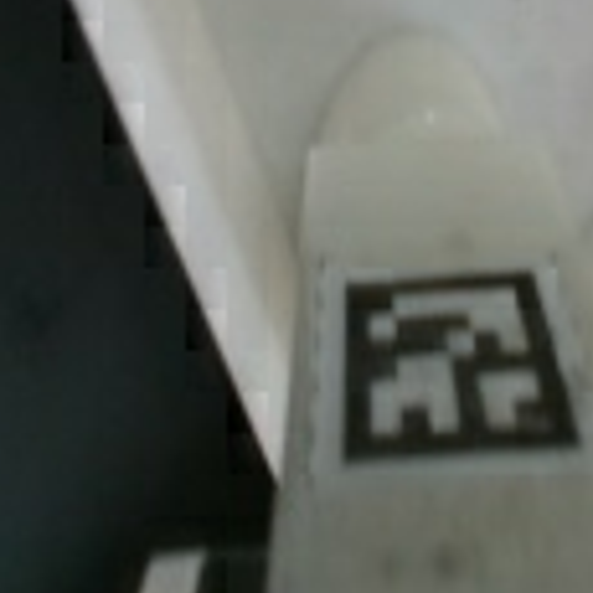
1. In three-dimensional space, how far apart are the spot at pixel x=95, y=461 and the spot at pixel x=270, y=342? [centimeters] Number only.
5.0
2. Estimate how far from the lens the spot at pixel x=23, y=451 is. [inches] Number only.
5.9
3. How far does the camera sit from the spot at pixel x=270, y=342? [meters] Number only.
0.112
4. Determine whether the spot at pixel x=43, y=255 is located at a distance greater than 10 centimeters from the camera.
yes
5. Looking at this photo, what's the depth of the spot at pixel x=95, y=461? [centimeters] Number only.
14.9
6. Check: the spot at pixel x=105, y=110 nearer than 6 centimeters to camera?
no
